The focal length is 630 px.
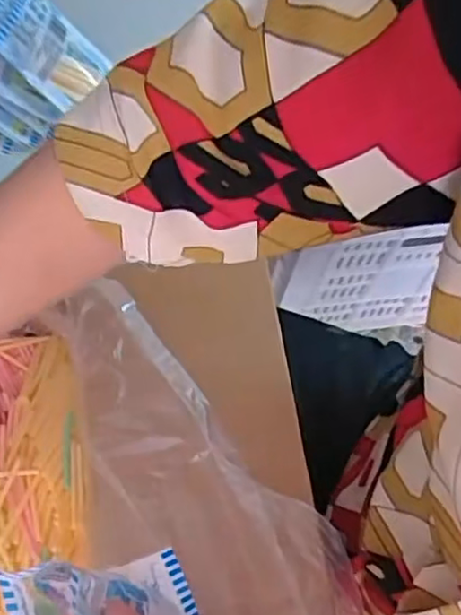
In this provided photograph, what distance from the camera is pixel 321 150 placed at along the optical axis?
0.827 feet

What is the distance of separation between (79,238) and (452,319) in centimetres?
16.7

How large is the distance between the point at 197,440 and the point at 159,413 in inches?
1.11

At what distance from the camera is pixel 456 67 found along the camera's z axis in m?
0.22

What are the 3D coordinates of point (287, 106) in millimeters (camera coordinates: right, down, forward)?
(19, -70, 248)

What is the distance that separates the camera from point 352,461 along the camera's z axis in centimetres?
51.3

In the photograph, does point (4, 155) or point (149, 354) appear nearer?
point (149, 354)

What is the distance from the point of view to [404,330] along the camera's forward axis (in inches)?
51.46

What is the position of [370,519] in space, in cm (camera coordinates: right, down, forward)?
(8.0, 12.1, 35.4)

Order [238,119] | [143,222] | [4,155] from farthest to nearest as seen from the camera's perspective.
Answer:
[4,155]
[143,222]
[238,119]

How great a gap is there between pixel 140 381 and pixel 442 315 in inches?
7.06

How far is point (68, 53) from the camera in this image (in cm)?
50.3

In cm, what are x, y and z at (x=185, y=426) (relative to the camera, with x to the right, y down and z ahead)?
(-2.7, 7.1, 36.9)

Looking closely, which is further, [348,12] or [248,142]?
[248,142]

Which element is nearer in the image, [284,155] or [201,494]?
[284,155]

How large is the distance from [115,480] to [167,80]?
20.6 cm

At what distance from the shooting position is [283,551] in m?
0.32

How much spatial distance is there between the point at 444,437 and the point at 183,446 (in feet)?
0.49

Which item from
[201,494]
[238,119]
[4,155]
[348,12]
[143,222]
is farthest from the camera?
[4,155]

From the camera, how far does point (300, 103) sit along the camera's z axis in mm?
246

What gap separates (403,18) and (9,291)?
7.79 inches

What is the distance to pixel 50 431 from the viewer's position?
42.4cm

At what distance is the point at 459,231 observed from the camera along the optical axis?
248 millimetres
